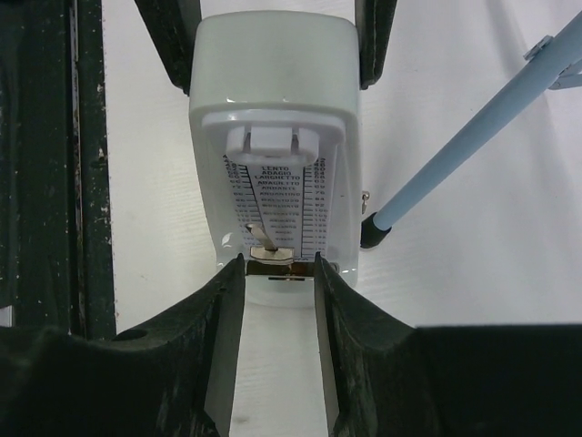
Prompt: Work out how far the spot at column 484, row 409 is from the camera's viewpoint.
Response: 2.9 centimeters.

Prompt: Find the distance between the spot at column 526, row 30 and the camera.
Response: 28.9 centimeters.

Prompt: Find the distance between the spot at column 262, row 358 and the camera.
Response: 25.4 centimeters.

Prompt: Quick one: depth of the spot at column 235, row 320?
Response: 12.1 centimeters.

